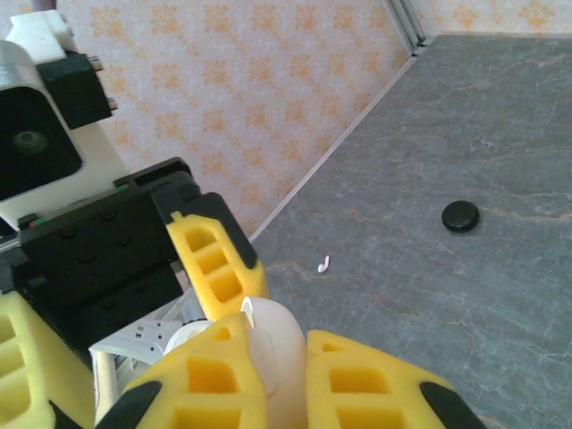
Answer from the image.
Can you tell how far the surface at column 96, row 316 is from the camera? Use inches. That's 6.3 in.
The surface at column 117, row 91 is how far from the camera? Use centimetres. Roughly 62.8 cm from the viewpoint.
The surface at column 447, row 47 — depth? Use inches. That's 28.7 in.
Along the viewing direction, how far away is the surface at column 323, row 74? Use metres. 0.792 m or so.
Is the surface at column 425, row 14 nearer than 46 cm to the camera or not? No.
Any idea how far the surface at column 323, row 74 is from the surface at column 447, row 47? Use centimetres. About 26.4 cm.
